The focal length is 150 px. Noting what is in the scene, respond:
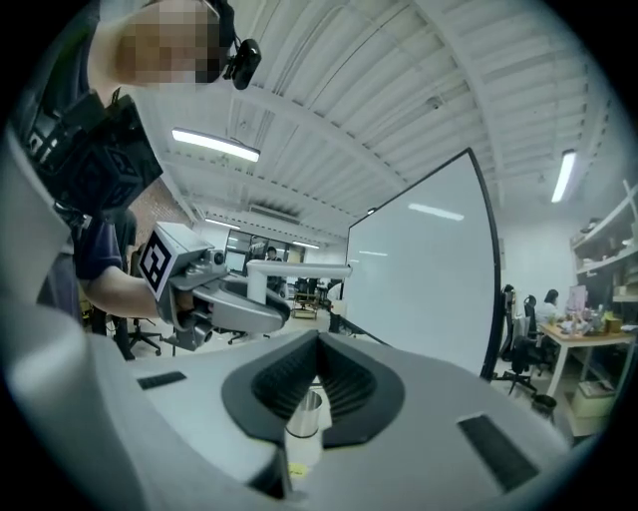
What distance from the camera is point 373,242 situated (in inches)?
41.62

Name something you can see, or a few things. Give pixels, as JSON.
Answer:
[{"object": "small shiny cylinder", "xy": [305, 412]}]

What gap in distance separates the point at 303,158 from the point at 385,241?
6.413ft

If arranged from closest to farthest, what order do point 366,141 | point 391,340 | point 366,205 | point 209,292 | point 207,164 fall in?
point 209,292, point 391,340, point 366,141, point 207,164, point 366,205

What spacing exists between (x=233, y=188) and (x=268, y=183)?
40.07 inches

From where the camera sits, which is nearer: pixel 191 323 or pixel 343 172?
pixel 191 323

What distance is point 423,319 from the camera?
543 millimetres

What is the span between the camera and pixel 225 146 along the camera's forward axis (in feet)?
4.607

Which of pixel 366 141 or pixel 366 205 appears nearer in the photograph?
pixel 366 141

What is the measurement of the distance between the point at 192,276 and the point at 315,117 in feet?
6.457

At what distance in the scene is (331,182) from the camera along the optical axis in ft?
8.702

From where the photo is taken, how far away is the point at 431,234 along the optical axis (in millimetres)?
587

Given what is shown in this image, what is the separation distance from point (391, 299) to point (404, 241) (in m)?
0.334

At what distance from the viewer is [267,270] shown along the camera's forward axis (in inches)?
6.75

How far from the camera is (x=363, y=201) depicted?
3114 millimetres

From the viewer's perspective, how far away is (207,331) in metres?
0.157

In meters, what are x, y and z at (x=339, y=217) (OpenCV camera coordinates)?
(0.567, -0.912, 3.765)

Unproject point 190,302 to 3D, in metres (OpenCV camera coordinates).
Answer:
(-0.145, 0.058, 0.138)
